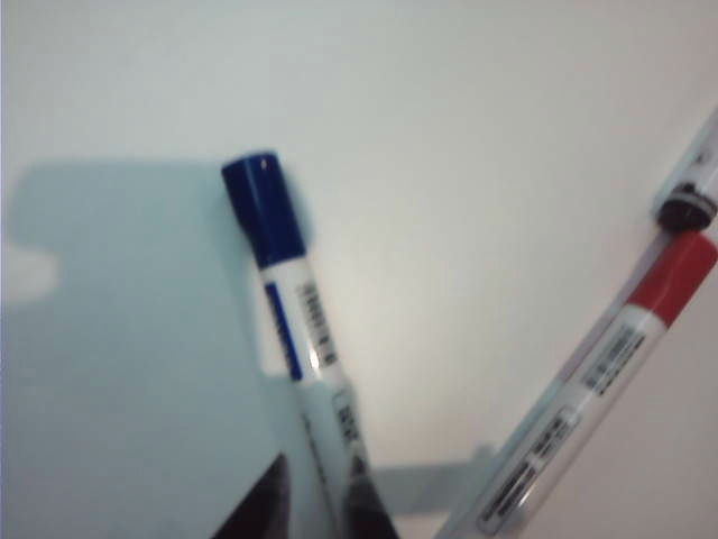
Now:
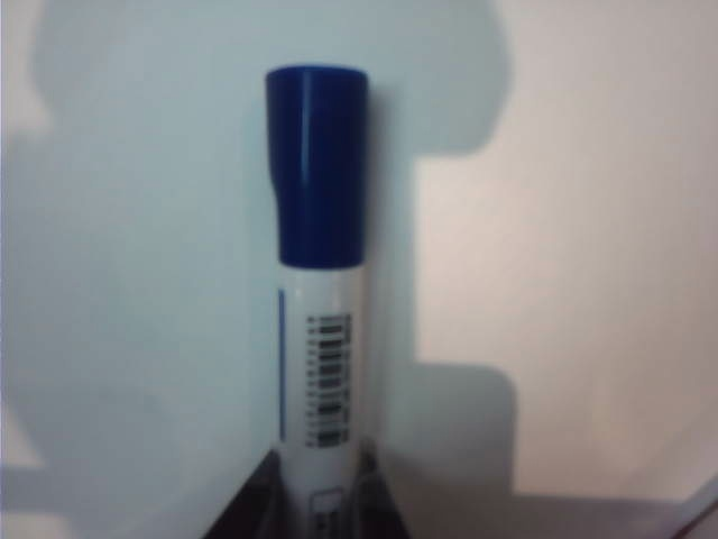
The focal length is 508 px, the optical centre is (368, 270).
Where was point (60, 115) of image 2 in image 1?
[37, 294]
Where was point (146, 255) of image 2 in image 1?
[79, 382]
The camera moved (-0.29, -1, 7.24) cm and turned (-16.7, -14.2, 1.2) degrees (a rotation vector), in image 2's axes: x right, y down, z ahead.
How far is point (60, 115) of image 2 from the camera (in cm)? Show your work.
In image 1: (37, 294)
Lens distortion: small
Corrected for the turn = (37, 294) rotated by (16.7, 14.2, -1.2) degrees = (188, 154)
Parallax in x = 188 - 60 = 128 px
Pixels from centre = 188 - 368 = -180 px
Depth = (focal length * move right - pixels from centre * move ahead) / parallax = (508 * (-0.29) - (-180) * 7.24) / 128 = (-147.32 - (-1303.2)) / 128 = 1155.88 / 128 = 9.0 cm
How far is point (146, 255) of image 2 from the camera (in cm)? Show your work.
In image 1: (79, 382)
Lens distortion: small
Corrected for the turn = (79, 382) rotated by (16.7, 14.2, -1.2) degrees = (233, 232)
Parallax in x = 233 - 146 = 87 px
Pixels from centre = 233 - 368 = -135 px
Depth = (focal length * move right - pixels from centre * move ahead) / parallax = (508 * (-0.29) - (-135) * 7.24) / 87 = (-147.32 - (-977.4)) / 87 = 830.08 / 87 = 9.5 cm
